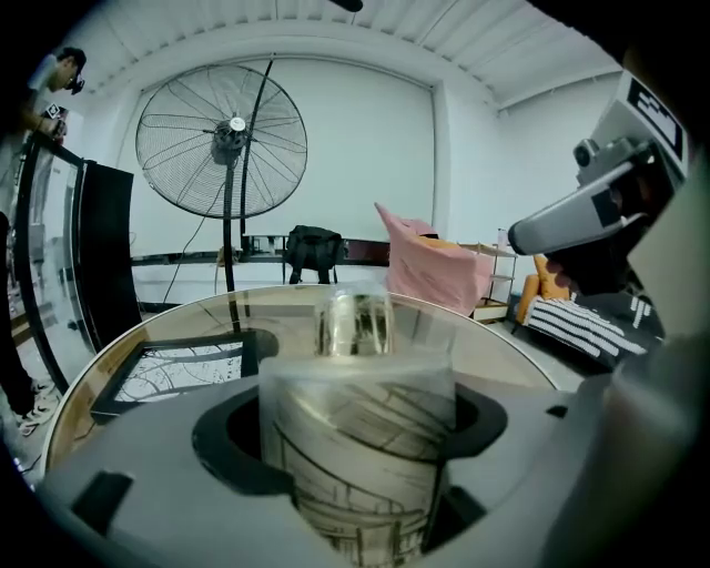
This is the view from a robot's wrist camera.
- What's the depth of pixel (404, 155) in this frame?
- 138.0 centimetres.
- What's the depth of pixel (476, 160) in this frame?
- 133.6 centimetres.
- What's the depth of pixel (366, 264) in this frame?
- 168.3 centimetres.
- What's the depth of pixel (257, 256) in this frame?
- 142.2 centimetres.
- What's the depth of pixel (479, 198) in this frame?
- 144.7 centimetres.
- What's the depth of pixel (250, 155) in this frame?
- 57.8 centimetres.
